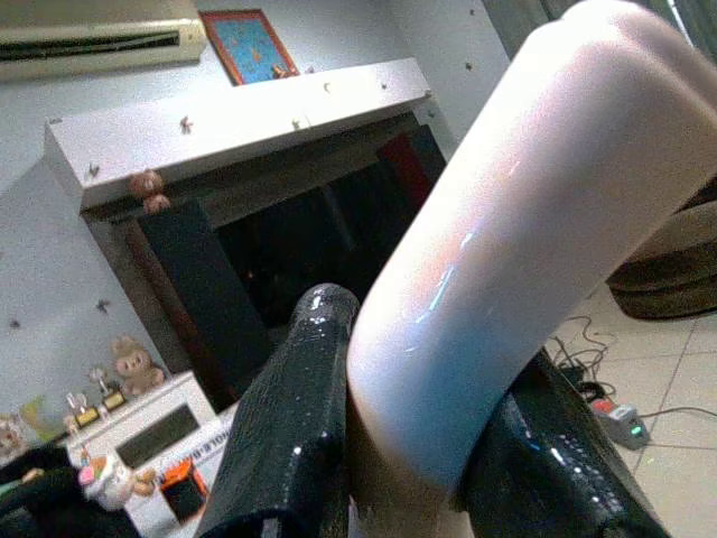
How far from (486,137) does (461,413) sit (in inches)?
1.49

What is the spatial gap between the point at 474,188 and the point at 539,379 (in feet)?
0.094

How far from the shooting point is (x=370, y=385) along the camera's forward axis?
0.213ft

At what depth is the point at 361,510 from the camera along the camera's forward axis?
71 mm

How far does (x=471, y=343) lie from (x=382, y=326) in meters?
0.013

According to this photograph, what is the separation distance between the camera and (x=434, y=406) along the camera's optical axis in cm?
6.2

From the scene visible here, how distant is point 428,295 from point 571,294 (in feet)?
0.062

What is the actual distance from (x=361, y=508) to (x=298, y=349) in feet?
0.089

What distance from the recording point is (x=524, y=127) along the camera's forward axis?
5.9 centimetres

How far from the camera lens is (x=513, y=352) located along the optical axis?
0.198ft

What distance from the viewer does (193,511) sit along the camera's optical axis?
883 millimetres

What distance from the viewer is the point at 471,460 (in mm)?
65

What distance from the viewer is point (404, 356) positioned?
6.2cm

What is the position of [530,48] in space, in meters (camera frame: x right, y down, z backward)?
(0.024, -0.030, -0.062)

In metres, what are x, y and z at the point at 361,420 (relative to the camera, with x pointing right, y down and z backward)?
(0.000, 0.023, -0.066)

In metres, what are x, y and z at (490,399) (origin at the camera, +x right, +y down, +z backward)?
(0.018, 0.018, -0.062)

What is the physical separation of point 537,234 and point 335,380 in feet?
0.108

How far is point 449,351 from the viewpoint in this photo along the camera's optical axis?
0.197ft
